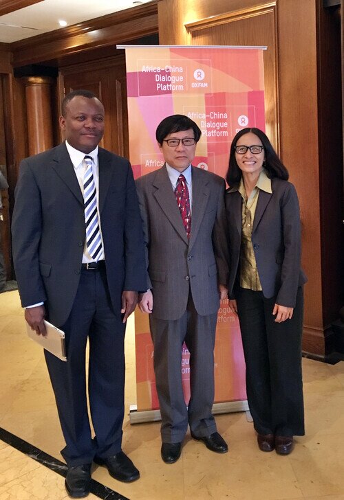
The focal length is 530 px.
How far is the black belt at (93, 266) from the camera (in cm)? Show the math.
Edge pixels: (81, 268), (105, 264)
Actual size ≈ 10.0 cm
Size in pixels = √((105 - 81)² + (268 - 264)²) = 24 px
Depth = focal length · actual size / size in pixels = 530 · 10.0 / 24 = 220.8 cm
